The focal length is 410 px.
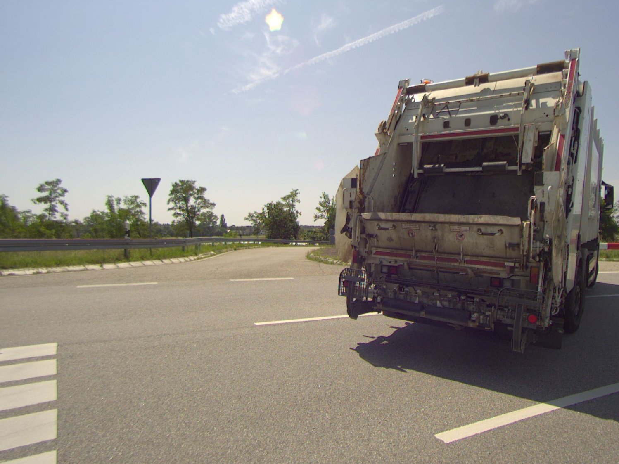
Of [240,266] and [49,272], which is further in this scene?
[240,266]

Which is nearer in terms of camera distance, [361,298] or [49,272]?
[361,298]

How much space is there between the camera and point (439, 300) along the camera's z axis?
166 inches

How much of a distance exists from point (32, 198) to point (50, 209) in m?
1.27

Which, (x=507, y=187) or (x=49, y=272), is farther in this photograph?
(x=49, y=272)

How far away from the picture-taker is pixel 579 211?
626cm

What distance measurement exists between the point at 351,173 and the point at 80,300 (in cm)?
517

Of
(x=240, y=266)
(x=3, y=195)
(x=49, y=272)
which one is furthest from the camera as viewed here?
(x=3, y=195)

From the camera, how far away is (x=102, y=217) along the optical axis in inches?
1056

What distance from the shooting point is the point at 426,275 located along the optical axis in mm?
4759

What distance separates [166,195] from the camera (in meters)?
40.8

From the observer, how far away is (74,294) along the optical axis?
24.3 feet

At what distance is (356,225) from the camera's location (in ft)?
16.2

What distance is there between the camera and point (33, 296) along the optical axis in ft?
23.8

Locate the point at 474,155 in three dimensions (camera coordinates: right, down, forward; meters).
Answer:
(2.26, -1.02, 5.44)

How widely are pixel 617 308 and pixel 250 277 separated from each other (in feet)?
25.1

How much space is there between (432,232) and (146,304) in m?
5.09

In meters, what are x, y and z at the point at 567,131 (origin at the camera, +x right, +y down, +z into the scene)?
(3.13, -1.18, 4.76)

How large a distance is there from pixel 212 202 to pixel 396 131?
38016 millimetres

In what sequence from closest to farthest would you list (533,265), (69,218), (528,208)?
1. (528,208)
2. (533,265)
3. (69,218)

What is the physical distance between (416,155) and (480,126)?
4.73ft

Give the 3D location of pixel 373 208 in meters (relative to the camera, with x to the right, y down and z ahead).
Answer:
(0.89, -0.31, 5.57)

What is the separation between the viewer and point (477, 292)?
4.46 meters
